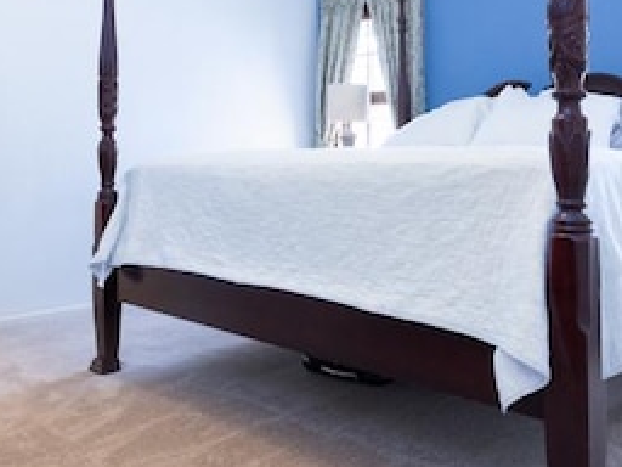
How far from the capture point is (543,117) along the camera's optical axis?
11.2 ft

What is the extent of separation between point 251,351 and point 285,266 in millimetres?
1195

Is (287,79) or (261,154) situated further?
(287,79)

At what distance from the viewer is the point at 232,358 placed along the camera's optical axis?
3.15 metres

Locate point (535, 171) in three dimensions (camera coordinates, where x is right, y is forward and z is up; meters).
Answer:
(0.50, 1.61, 0.15)

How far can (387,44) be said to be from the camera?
186 inches

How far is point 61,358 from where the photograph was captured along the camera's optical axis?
3.11 meters

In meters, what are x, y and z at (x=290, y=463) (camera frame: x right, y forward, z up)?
(-0.07, 2.12, -0.65)

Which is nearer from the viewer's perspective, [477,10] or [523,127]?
[523,127]

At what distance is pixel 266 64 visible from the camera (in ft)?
16.1

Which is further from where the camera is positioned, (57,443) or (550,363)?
(57,443)

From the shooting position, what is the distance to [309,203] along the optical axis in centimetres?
210

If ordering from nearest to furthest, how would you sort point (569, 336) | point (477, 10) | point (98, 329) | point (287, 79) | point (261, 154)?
1. point (569, 336)
2. point (261, 154)
3. point (98, 329)
4. point (477, 10)
5. point (287, 79)

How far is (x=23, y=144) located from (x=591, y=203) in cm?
303

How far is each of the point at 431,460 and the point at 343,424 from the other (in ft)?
1.17

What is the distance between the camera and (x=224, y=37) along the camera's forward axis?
15.1 feet

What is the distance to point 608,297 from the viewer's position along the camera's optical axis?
5.32 ft

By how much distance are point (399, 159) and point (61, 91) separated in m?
2.58

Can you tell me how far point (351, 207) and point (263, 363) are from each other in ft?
4.30

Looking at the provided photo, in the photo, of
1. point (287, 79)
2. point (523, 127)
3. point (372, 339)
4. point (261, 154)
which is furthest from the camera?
point (287, 79)

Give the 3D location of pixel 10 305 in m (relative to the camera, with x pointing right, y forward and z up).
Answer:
(-1.62, 3.72, -0.37)

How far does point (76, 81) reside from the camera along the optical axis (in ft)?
12.5

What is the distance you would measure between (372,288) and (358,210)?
215 mm
